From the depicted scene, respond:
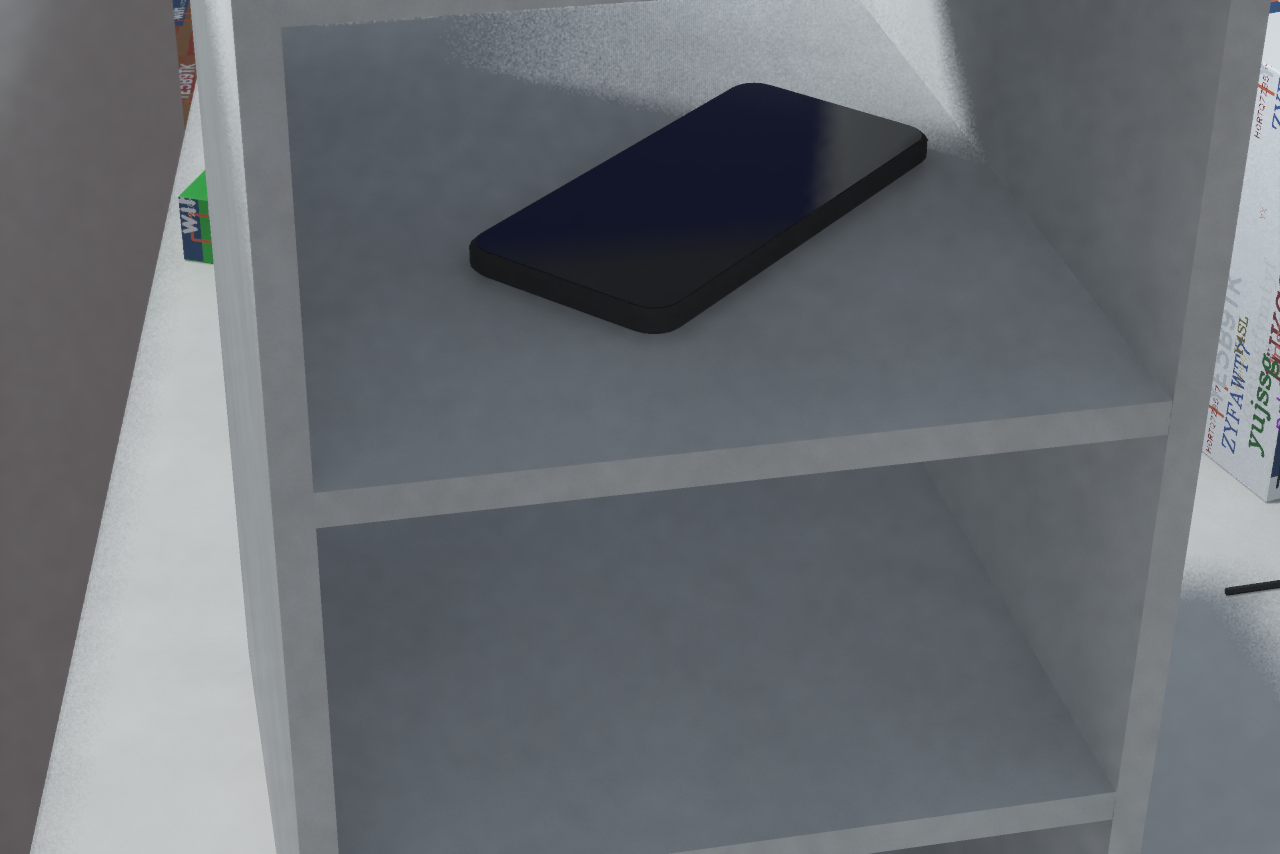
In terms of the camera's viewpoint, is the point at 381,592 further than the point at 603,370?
Yes

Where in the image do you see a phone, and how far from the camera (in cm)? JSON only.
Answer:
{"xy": [697, 206], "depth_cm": 73.3}

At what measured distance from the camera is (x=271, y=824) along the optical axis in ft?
3.046

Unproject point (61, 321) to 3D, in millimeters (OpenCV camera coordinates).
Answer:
(-379, -69, 1614)

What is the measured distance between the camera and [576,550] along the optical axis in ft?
2.723

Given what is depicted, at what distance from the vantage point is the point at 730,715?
2.476 ft

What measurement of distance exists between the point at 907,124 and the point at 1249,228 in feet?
1.115

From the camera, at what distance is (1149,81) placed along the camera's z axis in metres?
0.649

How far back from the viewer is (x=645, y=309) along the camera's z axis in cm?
68.0

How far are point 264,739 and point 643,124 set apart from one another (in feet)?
0.914

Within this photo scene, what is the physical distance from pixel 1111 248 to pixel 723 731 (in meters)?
0.188

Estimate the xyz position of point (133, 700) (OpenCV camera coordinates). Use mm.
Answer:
(-204, 110, 992)

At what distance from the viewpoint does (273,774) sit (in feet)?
2.764

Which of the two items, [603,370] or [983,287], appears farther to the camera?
[983,287]

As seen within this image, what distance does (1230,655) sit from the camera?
1.025 m

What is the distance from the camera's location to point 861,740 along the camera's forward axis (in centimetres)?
74.5

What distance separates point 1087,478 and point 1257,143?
0.401 metres

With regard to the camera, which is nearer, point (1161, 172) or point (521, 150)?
point (1161, 172)
